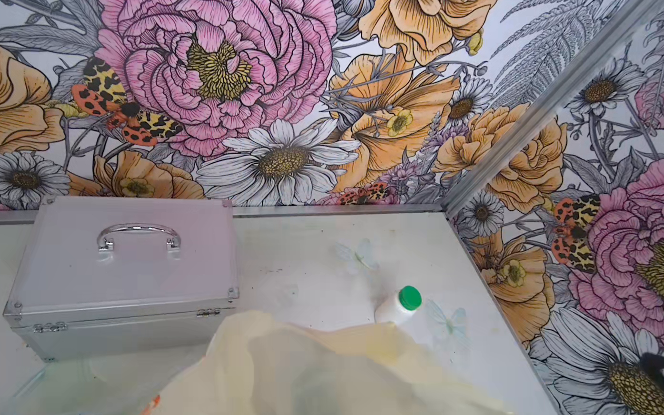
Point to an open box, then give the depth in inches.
No open box in view, so I can't say.
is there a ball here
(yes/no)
No
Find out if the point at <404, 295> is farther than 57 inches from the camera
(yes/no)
No
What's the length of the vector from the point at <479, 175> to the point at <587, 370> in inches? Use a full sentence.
The Euclidean distance from the point at <479, 175> to the point at <587, 370> measures 18.5 inches.
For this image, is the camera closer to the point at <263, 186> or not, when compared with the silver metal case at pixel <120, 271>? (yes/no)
No
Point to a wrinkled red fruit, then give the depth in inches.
I can't find the wrinkled red fruit in this picture.
